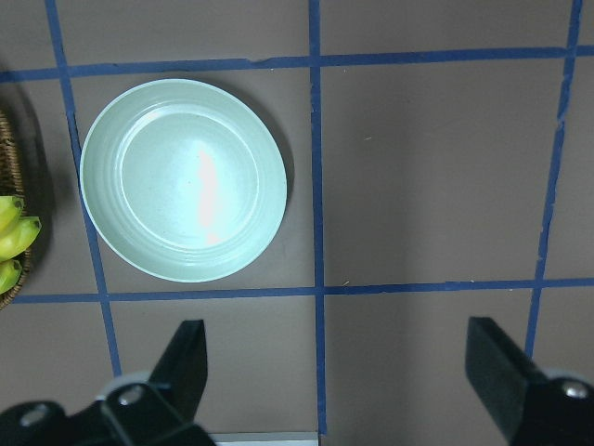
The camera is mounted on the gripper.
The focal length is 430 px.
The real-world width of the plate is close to twenty centimetres.
